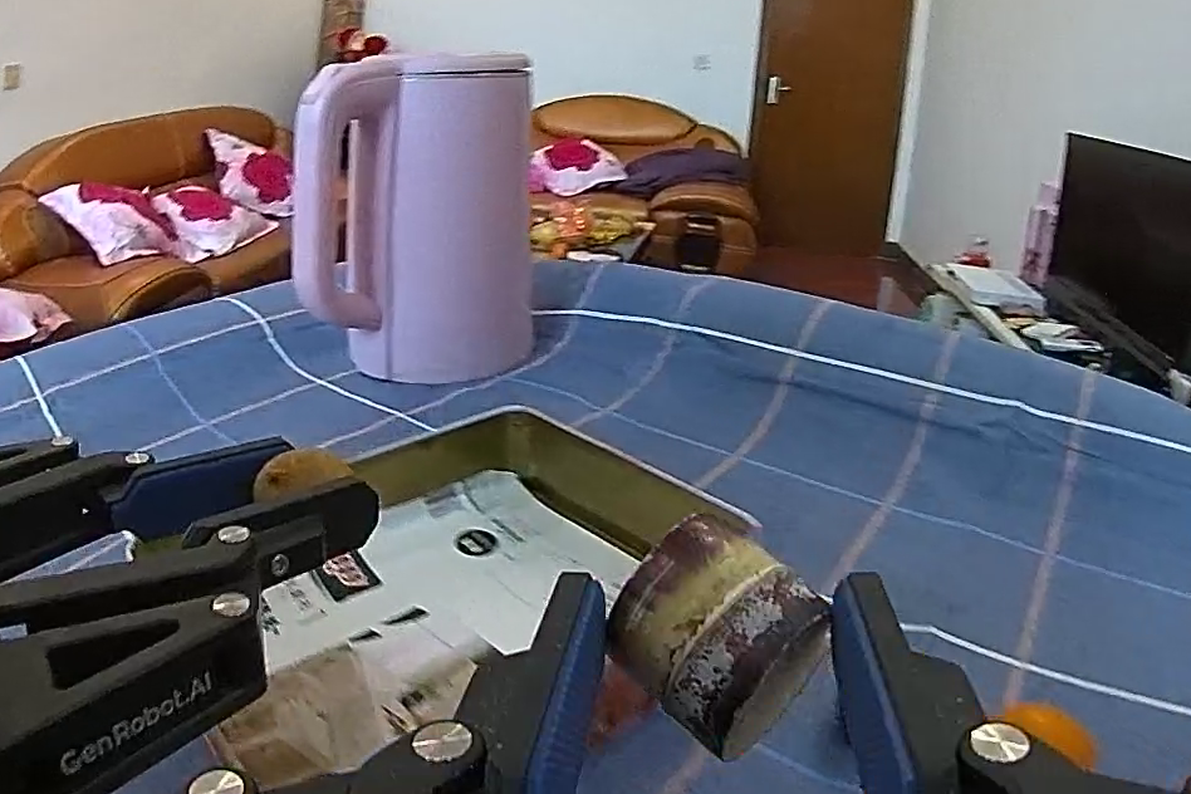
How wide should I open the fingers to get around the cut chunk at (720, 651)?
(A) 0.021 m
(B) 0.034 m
B
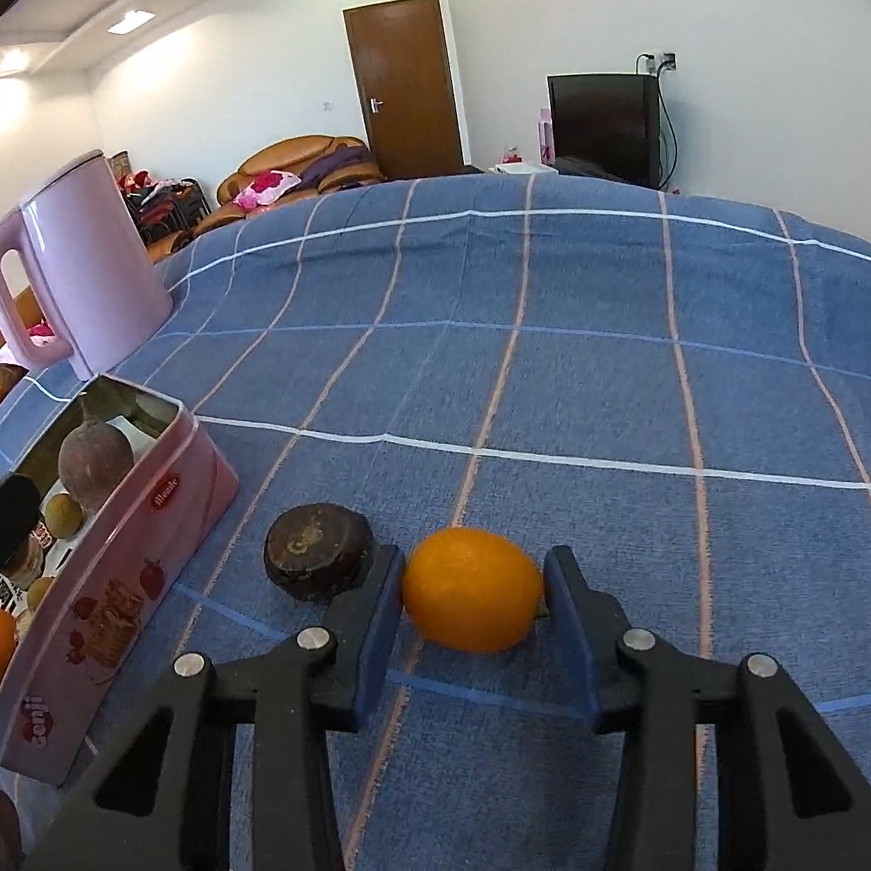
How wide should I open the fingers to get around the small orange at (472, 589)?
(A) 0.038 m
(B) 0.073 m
A
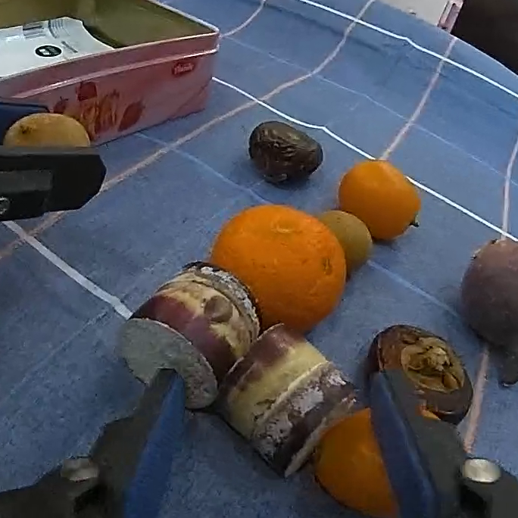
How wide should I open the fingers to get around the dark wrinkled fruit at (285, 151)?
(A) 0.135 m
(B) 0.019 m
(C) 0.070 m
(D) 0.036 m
D
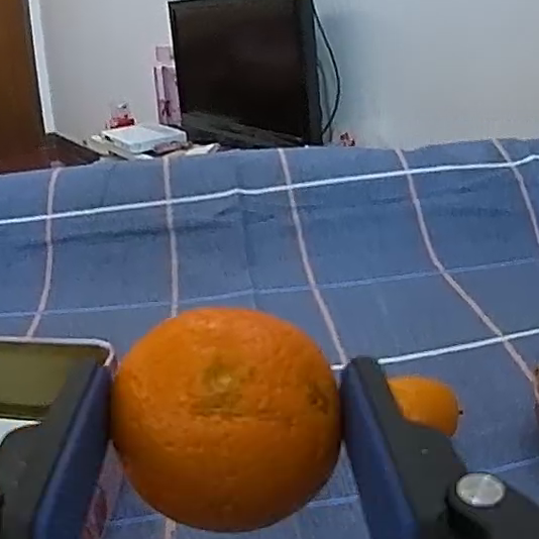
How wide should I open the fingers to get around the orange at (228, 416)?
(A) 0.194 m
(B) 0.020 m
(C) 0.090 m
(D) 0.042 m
D
